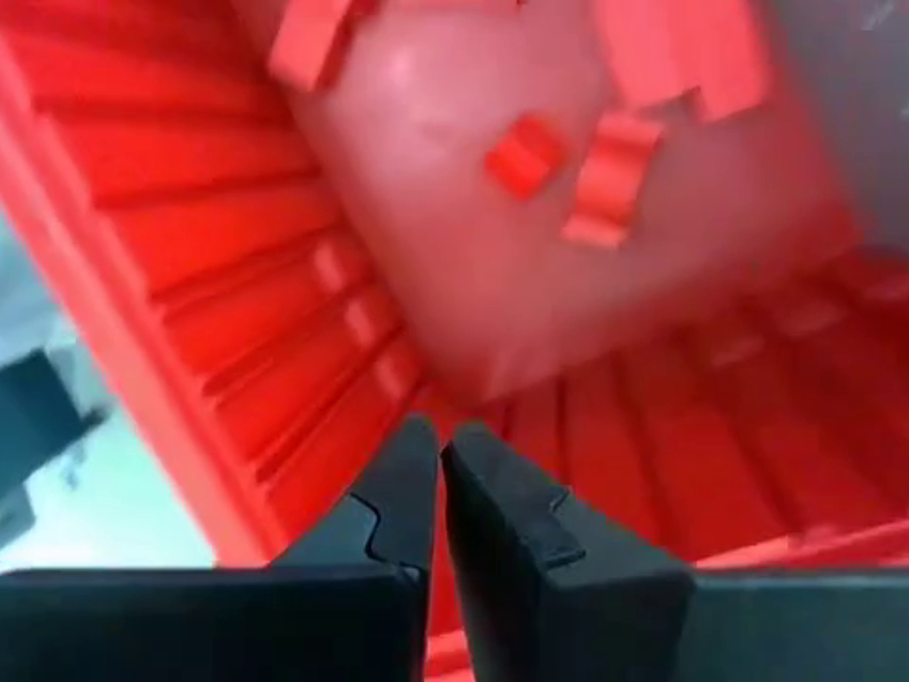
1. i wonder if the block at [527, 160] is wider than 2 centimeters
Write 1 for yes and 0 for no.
1
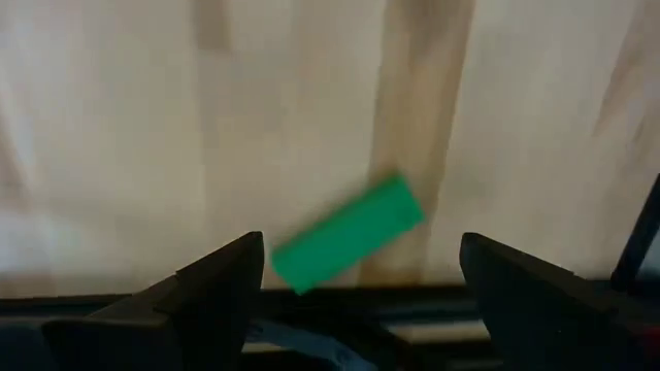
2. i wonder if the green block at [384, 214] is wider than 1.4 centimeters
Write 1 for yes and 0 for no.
1
